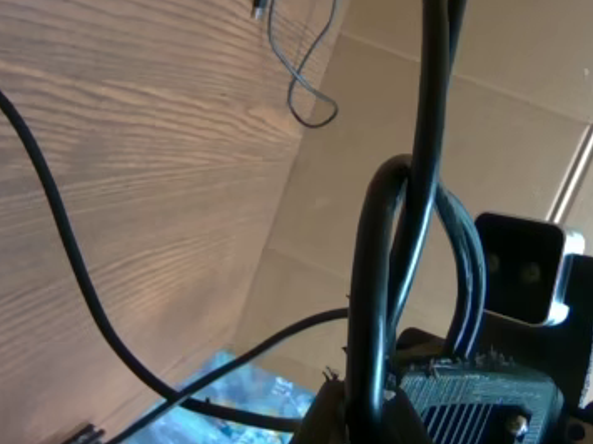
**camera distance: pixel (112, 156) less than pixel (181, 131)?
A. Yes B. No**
A

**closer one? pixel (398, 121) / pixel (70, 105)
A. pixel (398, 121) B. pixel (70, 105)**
B

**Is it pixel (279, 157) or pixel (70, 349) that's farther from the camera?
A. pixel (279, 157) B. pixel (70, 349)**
A

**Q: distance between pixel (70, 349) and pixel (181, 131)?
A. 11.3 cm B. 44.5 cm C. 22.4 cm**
C

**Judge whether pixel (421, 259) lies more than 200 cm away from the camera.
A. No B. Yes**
A

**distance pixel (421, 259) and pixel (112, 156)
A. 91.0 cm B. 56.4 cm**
B

